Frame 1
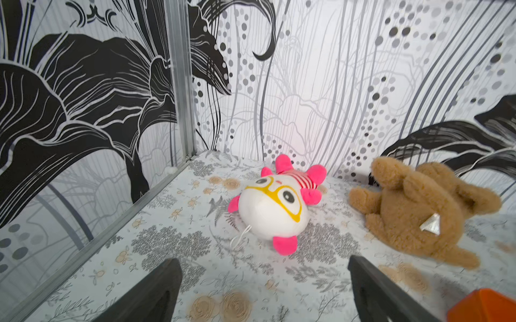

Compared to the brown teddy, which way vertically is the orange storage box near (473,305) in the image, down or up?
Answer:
Down.
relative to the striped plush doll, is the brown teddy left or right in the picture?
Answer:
Right.
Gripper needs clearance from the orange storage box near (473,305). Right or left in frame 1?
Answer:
Left.
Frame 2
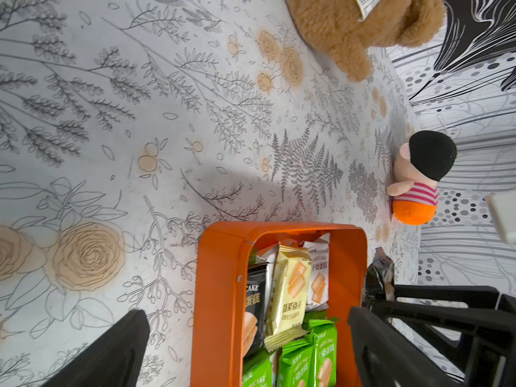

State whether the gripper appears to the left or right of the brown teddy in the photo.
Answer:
Left.
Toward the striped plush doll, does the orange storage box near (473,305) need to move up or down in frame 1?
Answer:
Up.
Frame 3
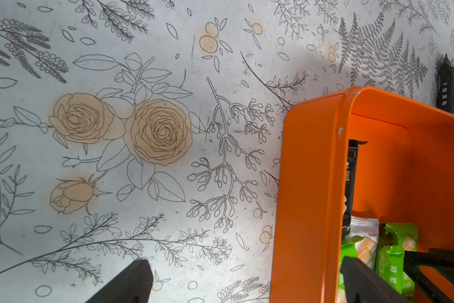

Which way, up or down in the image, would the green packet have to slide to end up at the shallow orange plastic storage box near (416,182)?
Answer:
Up.
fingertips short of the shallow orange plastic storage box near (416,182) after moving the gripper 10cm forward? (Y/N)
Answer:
Y.
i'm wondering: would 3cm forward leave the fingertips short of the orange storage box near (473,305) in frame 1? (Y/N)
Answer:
Y.
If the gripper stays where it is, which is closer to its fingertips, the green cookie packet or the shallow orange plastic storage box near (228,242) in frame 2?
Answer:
The shallow orange plastic storage box.
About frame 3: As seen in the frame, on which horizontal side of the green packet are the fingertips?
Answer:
Left.
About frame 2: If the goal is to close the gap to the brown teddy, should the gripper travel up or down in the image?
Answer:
Up.
